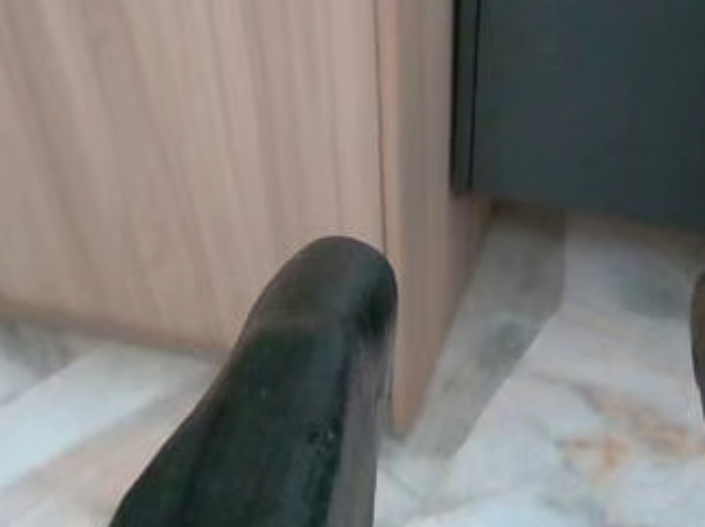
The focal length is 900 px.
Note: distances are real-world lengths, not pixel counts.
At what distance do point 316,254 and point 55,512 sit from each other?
35.84 inches

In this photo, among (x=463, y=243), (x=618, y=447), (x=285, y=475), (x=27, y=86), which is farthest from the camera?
(x=463, y=243)

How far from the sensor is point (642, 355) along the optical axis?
1047 mm

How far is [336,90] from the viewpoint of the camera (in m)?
0.717

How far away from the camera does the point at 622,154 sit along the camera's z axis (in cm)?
84.7

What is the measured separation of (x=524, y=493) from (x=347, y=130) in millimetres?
428

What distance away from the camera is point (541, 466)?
93.4 cm

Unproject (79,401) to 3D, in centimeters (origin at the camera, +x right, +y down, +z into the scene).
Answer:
(-29.6, 15.2, 103.4)

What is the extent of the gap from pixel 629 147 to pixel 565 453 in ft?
1.113

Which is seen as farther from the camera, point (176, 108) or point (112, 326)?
point (112, 326)

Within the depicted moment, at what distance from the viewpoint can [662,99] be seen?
798 mm

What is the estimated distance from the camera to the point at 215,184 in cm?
82.8

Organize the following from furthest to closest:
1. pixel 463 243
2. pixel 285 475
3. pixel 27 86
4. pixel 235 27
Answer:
pixel 463 243 → pixel 27 86 → pixel 235 27 → pixel 285 475

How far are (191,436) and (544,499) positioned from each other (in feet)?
2.926

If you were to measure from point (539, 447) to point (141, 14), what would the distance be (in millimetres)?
589

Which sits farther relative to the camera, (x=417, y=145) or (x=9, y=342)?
(x=9, y=342)

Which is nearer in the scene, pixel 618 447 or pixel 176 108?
pixel 176 108

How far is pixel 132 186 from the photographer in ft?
2.837

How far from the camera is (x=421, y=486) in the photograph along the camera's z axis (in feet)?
3.036

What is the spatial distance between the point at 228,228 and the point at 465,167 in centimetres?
25.0

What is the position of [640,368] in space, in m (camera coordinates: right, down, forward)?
(0.345, 0.127, 1.032)

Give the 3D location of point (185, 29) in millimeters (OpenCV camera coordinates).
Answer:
(-131, -187, 729)

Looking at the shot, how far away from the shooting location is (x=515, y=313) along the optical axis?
111.3 cm
